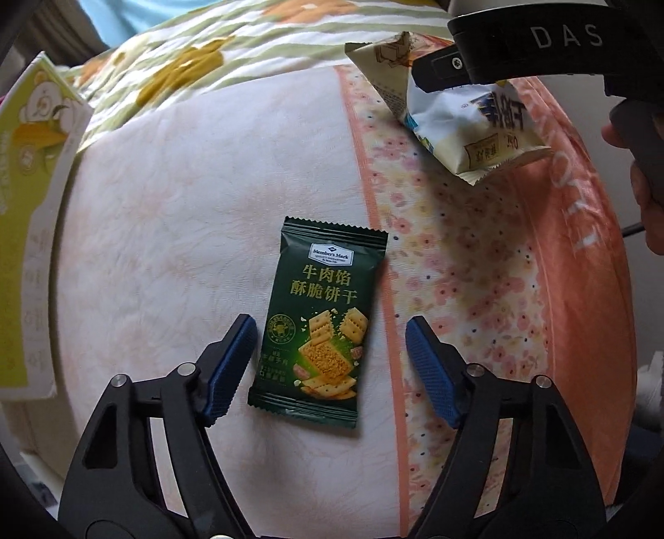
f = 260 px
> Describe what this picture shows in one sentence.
A dark green snack packet lies on a pale and floral fabric surface between two blue-padded gripper jaws, with another snack packet held by a black gripper at the upper right and a yellow-green and white package at the left.
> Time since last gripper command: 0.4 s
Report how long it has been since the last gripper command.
0.4 s
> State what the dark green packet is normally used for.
Holding crackers or biscuits
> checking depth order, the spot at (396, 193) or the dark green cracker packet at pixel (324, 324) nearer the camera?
The dark green cracker packet at pixel (324, 324)
